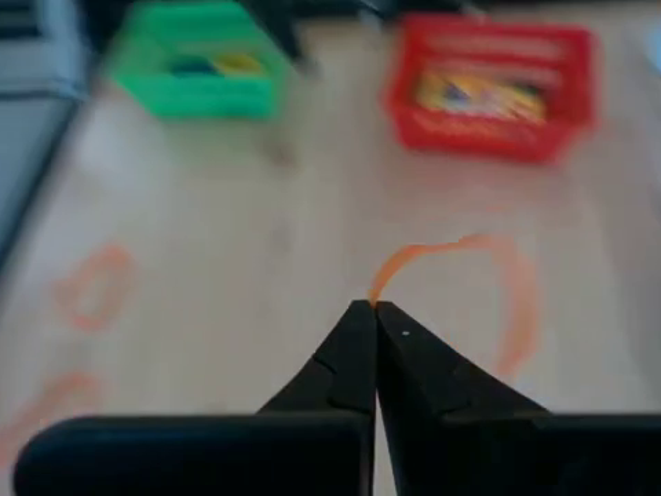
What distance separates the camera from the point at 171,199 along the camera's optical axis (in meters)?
0.39

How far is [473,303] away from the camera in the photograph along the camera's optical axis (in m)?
0.31

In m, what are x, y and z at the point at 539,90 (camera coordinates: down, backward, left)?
(-0.139, -0.387, -0.184)

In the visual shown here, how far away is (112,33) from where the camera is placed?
0.52 metres

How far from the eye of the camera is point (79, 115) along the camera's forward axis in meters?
0.46

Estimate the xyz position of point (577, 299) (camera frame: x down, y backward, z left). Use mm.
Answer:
(35, -302, -169)

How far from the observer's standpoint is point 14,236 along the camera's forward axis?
15.36 inches

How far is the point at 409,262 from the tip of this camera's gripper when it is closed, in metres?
0.23

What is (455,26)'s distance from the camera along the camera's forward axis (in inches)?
15.06

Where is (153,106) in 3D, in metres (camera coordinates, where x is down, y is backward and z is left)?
(-0.134, -0.422, 0.168)

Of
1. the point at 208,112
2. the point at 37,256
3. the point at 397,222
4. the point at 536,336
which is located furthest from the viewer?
the point at 208,112

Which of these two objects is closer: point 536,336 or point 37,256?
point 536,336

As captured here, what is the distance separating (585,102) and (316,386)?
0.35 m

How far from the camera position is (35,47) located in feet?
1.82

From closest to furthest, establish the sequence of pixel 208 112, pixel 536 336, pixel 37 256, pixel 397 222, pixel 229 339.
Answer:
pixel 536 336 → pixel 229 339 → pixel 397 222 → pixel 37 256 → pixel 208 112

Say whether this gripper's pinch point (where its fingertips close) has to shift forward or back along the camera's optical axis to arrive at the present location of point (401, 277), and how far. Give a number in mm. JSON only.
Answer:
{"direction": "forward", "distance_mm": 217}

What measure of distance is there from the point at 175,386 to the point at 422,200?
0.751 feet

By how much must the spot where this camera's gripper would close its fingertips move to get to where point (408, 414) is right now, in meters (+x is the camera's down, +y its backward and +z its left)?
(0.010, 0.035, -0.001)

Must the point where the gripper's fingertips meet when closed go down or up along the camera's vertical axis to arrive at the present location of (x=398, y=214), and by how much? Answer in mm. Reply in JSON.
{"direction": "up", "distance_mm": 45}

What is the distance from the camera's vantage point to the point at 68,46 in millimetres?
464

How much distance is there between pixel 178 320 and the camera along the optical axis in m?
0.33

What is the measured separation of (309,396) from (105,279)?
0.34 meters

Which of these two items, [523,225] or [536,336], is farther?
[523,225]

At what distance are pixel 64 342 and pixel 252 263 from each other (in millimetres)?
151

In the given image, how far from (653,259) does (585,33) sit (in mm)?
185

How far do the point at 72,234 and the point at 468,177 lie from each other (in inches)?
13.34

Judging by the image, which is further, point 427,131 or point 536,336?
point 427,131
